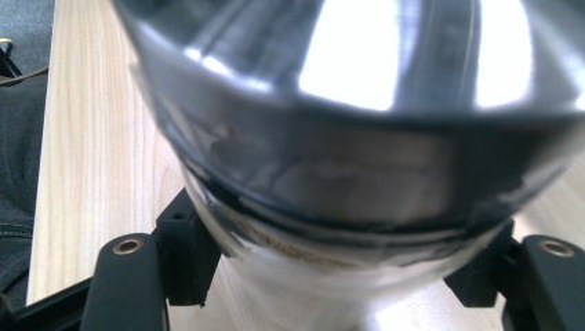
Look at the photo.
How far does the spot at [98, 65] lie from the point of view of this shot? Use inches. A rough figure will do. 9 in.
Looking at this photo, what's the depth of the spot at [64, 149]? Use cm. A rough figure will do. 18 cm.
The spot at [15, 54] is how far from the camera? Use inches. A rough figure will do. 44 in.
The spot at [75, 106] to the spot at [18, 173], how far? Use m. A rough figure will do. 0.11 m.
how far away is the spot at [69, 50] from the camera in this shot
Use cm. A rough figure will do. 23 cm.
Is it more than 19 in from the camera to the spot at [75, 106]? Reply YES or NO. NO.
